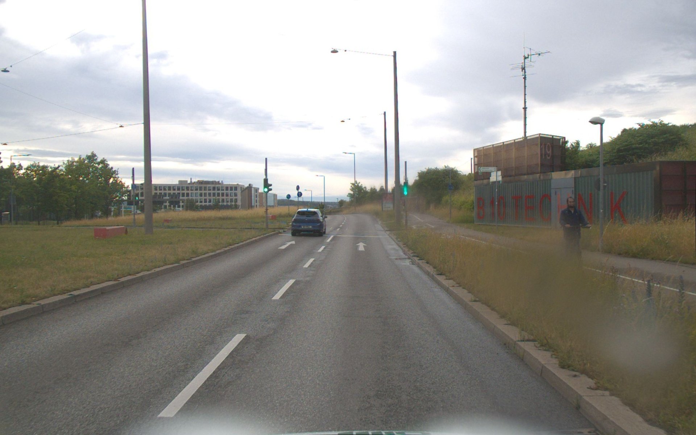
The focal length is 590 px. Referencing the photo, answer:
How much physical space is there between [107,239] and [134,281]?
12.1 meters

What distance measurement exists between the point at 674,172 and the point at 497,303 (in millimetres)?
20261

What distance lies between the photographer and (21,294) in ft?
29.1

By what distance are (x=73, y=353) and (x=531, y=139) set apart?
32.9 meters

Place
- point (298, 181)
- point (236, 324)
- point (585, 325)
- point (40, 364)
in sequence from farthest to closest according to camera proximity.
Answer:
point (298, 181)
point (236, 324)
point (585, 325)
point (40, 364)

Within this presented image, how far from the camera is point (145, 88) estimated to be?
1167 inches

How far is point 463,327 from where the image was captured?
312 inches

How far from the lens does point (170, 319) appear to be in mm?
8132

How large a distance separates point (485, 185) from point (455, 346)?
35414 millimetres

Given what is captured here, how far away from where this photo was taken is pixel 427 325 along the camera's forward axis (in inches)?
317

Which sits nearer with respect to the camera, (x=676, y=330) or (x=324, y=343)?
(x=676, y=330)

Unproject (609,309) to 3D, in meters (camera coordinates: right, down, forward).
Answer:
(2.80, 1.00, 6.43)

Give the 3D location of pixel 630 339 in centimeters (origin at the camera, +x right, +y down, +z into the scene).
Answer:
(286, 124, 605)

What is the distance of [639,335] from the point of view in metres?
5.80

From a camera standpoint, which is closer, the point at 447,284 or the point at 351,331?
the point at 351,331

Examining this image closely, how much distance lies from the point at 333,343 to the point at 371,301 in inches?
123

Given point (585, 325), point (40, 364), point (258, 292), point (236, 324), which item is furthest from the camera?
point (258, 292)

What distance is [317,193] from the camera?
68.4m

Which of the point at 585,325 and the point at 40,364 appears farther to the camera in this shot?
the point at 585,325

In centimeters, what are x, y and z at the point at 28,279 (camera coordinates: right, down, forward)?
(-580, 112, 1042)

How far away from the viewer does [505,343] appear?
698 cm

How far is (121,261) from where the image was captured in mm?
14324

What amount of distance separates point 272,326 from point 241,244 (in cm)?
1597
